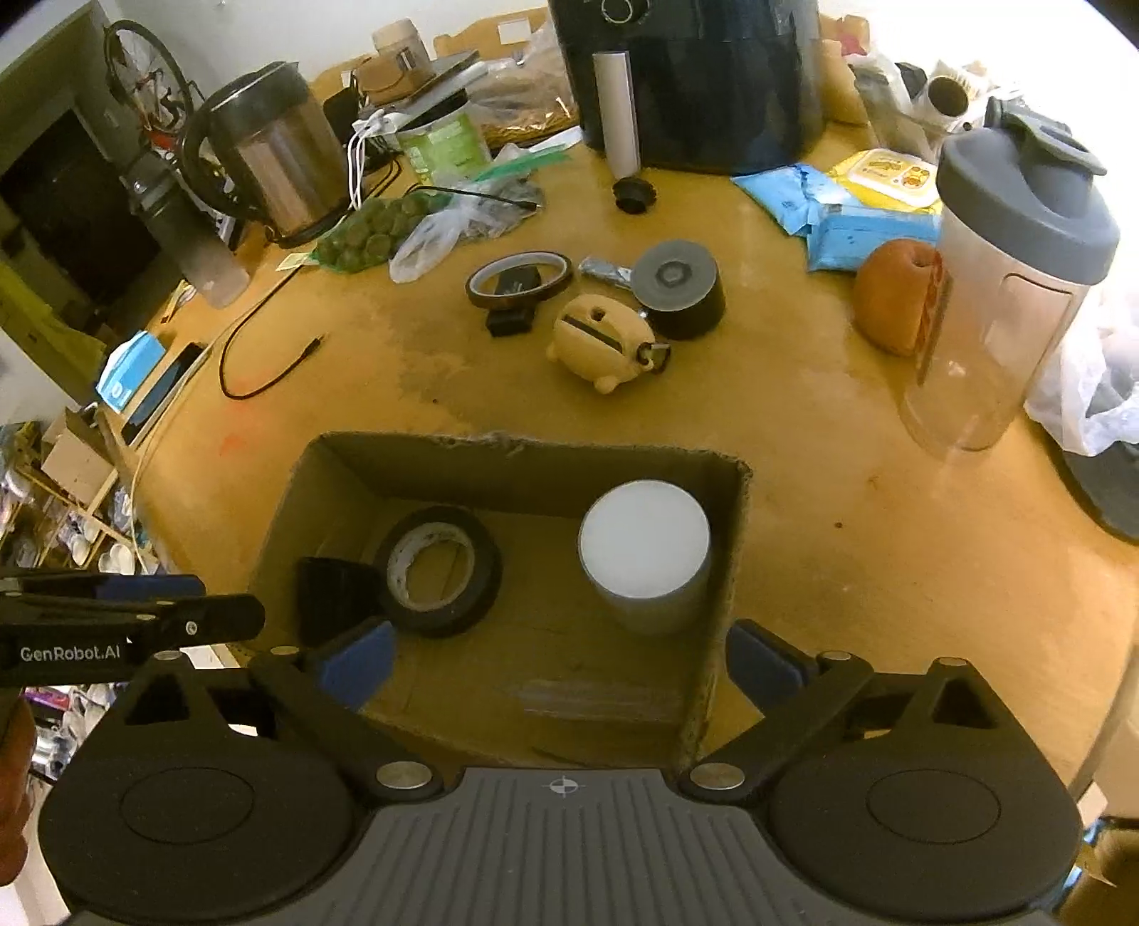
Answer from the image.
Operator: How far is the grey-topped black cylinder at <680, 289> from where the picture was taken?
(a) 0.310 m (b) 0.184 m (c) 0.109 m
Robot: a
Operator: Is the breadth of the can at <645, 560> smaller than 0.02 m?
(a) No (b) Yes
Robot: a
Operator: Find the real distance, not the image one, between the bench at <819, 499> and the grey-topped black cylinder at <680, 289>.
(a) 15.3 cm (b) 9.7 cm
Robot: a
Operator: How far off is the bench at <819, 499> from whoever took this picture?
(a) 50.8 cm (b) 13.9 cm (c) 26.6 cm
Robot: c
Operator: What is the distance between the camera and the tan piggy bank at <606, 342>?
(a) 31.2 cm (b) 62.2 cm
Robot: a
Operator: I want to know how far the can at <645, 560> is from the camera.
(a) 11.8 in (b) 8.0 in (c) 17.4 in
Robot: b
